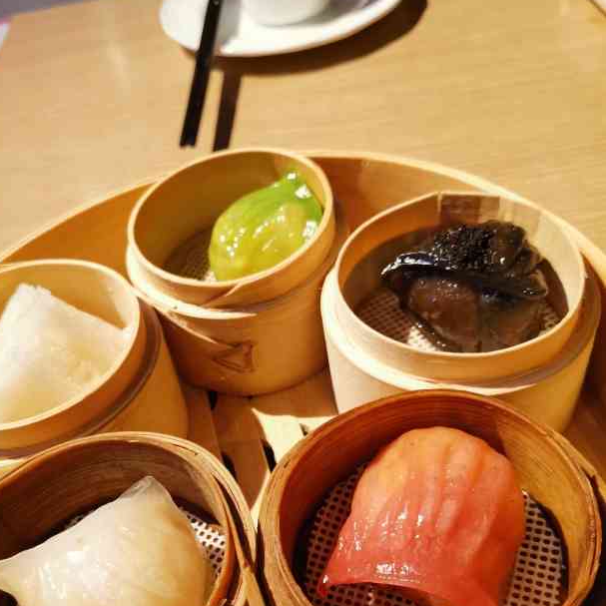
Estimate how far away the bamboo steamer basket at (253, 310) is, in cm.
27.9
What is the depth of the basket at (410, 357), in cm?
24.6
